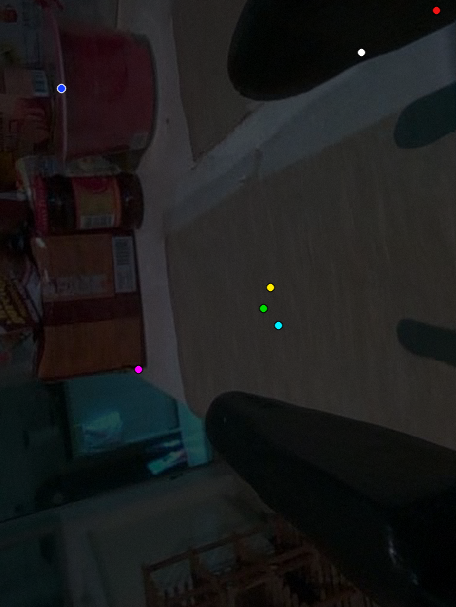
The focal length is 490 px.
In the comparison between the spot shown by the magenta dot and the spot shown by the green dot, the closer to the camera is the spot shown by the green dot.
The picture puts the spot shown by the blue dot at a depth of 14.6 in.
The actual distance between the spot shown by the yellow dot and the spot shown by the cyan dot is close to 0.9 in.
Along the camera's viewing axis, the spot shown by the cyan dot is 10.9 in out.
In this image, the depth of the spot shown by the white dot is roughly 3.4 in.
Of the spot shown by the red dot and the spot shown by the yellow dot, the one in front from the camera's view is the spot shown by the red dot.
